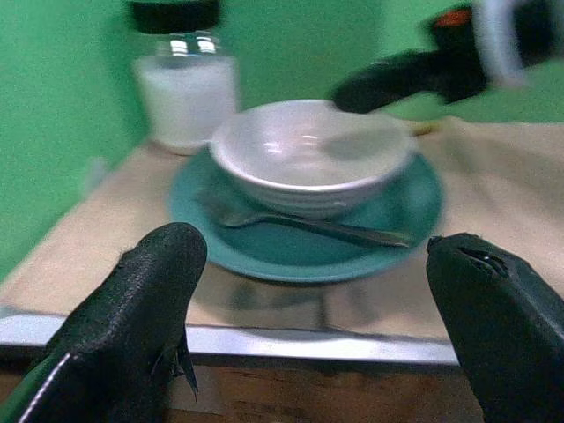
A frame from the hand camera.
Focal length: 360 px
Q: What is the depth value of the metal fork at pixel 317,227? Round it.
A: Estimated at 28 centimeters.
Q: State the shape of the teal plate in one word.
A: Round
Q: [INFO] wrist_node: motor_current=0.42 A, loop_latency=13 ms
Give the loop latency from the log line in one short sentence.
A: The loop latency is 13 ms.
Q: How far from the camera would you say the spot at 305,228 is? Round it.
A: About 29 centimeters.
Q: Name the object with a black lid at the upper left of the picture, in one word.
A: Jar
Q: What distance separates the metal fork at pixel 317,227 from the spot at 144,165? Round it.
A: Around 22 centimeters.
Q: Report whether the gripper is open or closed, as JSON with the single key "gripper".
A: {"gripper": "open"}
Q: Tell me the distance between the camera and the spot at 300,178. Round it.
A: The depth is 35 centimeters.
